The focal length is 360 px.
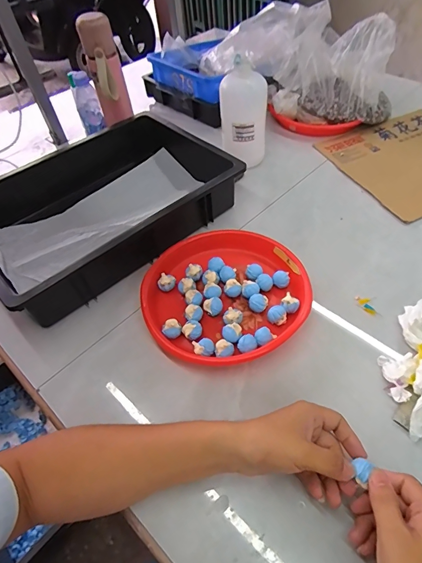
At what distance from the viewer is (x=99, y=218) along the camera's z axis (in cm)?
69.0

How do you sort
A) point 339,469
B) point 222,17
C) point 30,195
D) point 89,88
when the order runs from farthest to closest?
1. point 222,17
2. point 89,88
3. point 30,195
4. point 339,469

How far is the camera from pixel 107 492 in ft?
1.24

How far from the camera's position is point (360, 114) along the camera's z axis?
0.82m

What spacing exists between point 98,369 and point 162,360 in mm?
93

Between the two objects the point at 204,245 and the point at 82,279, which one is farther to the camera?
the point at 204,245

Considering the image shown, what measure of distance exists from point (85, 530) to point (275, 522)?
33.85 inches

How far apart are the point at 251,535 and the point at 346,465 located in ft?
0.42

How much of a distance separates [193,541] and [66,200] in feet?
2.13

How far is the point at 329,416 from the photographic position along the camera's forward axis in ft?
1.27

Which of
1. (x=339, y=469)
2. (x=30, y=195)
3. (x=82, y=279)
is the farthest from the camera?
(x=30, y=195)

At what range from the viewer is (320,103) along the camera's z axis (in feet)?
2.83

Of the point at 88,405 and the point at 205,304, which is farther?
the point at 205,304

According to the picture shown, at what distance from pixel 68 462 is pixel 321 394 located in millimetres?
314

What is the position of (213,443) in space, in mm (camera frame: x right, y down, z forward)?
(2, 168, 367)

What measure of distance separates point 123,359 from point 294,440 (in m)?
0.28

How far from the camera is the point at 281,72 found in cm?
85.0

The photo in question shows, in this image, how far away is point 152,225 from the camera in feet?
1.89

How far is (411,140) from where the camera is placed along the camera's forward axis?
0.82 m

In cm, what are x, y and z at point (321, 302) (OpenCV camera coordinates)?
(17.3, 3.3, 55.7)

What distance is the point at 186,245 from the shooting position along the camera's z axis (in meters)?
0.62

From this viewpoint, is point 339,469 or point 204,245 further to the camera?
point 204,245

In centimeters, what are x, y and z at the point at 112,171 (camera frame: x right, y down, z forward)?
(-20.8, -23.3, 78.8)
